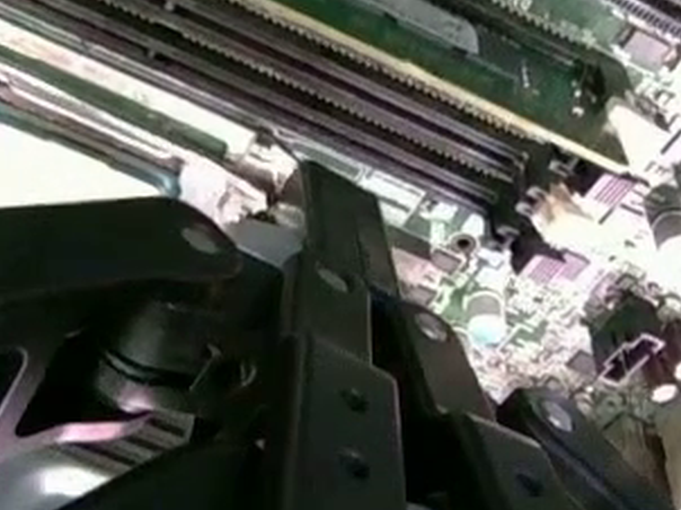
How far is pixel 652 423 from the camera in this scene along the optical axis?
0.217m

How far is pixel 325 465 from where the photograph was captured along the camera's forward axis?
82mm

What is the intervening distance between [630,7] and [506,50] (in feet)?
0.066

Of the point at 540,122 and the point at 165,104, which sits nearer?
the point at 540,122

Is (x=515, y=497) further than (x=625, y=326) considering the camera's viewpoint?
No

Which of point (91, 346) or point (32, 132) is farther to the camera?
point (32, 132)

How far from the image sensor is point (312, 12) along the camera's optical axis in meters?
0.128

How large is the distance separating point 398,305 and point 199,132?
0.203 feet

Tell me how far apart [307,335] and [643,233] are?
105 mm

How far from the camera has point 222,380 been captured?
0.110 metres

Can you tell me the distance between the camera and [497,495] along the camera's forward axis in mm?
91

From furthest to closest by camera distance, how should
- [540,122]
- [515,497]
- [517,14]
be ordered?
[517,14], [540,122], [515,497]

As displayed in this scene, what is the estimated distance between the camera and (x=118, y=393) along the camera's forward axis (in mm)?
107

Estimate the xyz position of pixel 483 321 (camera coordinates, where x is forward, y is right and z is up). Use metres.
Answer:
(0.193, 0.030, -0.014)

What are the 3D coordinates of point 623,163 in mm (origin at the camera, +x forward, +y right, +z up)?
(138, 42, 14)

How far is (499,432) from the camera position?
0.104m

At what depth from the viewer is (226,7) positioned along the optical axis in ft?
0.512

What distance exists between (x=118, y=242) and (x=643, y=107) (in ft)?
0.305

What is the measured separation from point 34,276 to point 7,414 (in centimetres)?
1.7

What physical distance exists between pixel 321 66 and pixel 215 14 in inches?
0.82

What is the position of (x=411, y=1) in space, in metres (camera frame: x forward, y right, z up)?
(0.144, 0.011, 0.040)

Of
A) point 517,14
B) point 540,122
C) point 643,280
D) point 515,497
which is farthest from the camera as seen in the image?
point 643,280

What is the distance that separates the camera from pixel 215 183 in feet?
0.591
